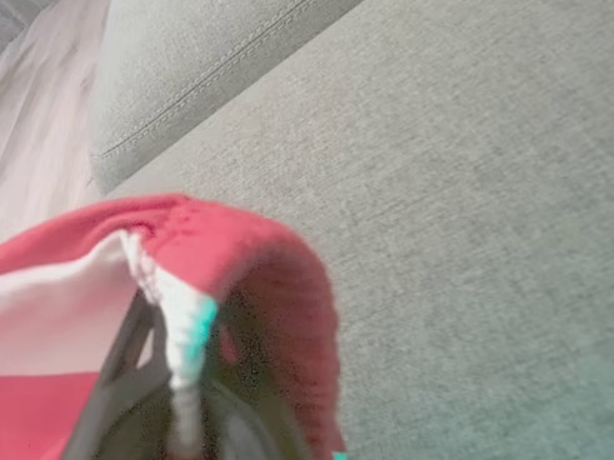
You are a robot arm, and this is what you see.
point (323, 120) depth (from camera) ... 229 millimeters
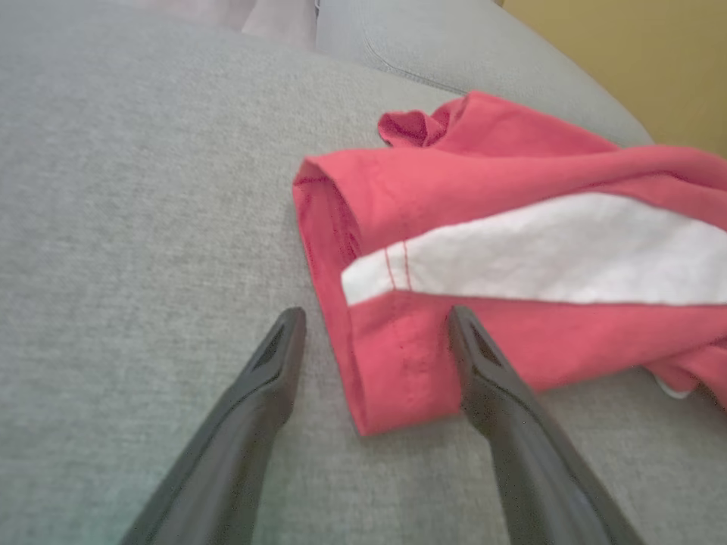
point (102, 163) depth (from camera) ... 127 millimeters
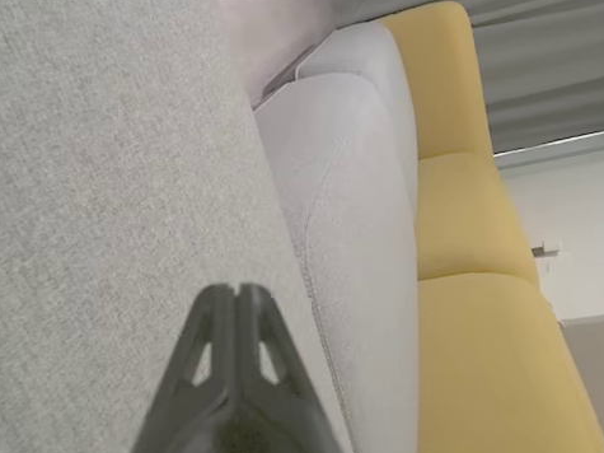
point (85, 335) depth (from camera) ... 177 millimeters
